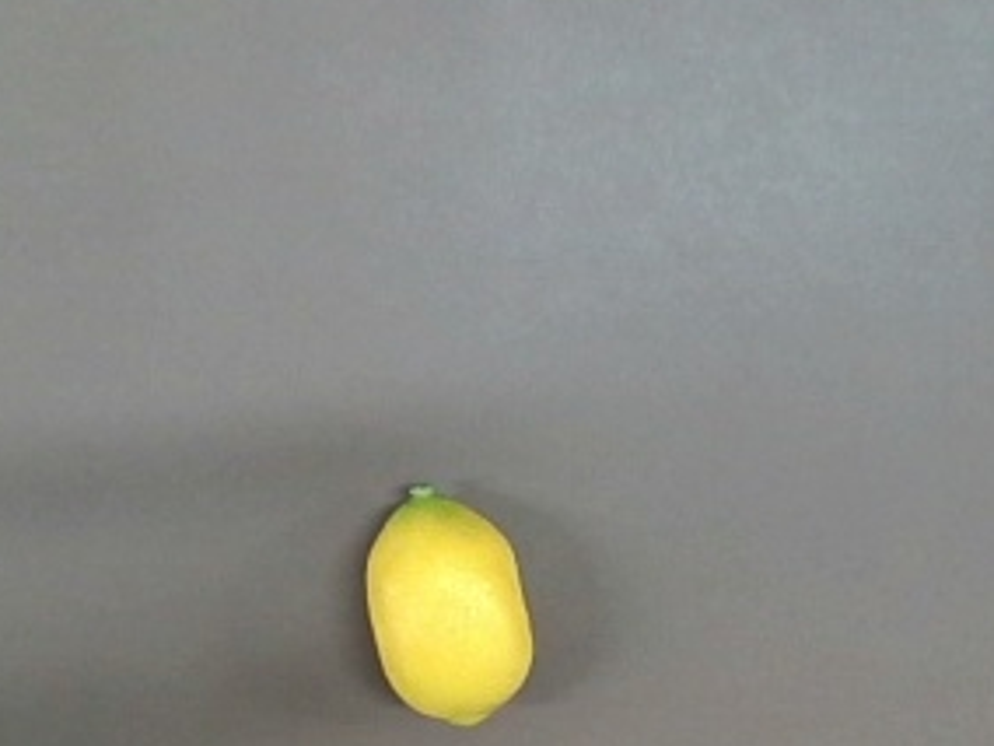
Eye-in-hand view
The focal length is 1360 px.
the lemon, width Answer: 2.3 in
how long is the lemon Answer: 3.6 in
